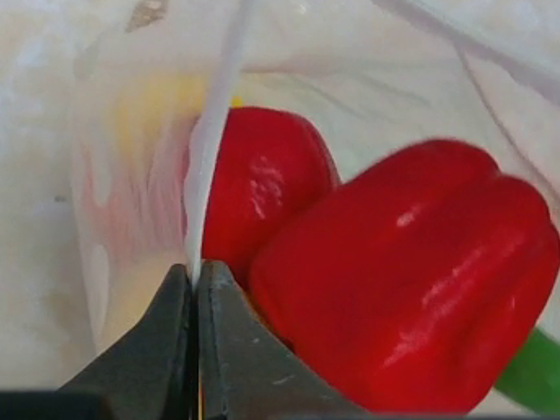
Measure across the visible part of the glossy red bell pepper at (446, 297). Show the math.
Real size ~ 7.0 cm
Endpoints: (329, 196), (512, 355)
Apparent size = sqrt((512 - 329)**2 + (355 - 196)**2) = 242 px
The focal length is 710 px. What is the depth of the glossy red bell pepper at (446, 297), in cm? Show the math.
Depth = focal length * real size / apparent size = 710 * 7.0 / 242 = 20.5 cm
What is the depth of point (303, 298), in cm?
20.6
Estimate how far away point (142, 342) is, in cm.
9.9
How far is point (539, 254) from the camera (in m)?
0.203
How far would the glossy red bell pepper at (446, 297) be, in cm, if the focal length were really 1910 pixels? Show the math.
Depth = focal length * real size / apparent size = 1910 * 7.0 / 242 = 55.2 cm
